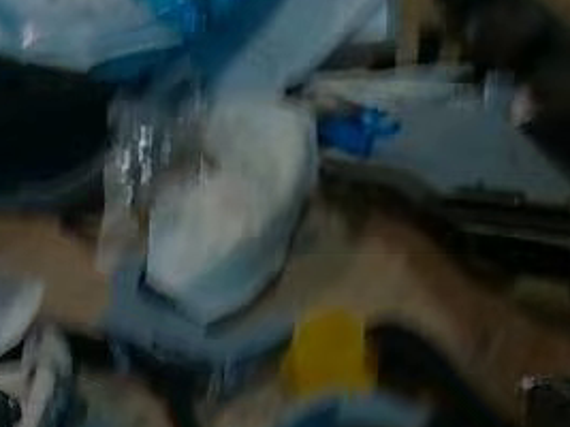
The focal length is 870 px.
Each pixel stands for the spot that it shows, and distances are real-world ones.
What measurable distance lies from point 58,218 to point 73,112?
0.144 feet

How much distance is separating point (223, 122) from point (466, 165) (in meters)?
0.093

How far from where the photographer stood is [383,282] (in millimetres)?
317

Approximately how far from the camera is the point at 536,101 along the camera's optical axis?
1.295 ft

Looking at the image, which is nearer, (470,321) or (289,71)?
(470,321)

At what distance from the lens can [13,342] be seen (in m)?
0.279

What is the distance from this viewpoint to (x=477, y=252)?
1.027ft

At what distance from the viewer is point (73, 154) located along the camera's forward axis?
14.16 inches

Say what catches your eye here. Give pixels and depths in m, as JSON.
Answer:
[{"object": "white bag", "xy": [227, 188], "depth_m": 0.317}]

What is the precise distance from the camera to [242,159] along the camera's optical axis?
1.072ft

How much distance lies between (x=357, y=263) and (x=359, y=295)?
0.059 ft

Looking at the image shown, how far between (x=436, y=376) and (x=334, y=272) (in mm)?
70

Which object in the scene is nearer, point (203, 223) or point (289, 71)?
point (203, 223)

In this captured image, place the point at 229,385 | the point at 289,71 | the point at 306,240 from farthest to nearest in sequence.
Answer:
1. the point at 289,71
2. the point at 306,240
3. the point at 229,385

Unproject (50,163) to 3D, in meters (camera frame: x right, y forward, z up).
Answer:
(-0.097, 0.359, 0.020)

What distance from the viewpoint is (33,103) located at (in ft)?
1.139

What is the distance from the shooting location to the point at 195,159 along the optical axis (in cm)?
33.0

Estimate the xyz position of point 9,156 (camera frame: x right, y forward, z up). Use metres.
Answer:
(-0.113, 0.357, 0.023)
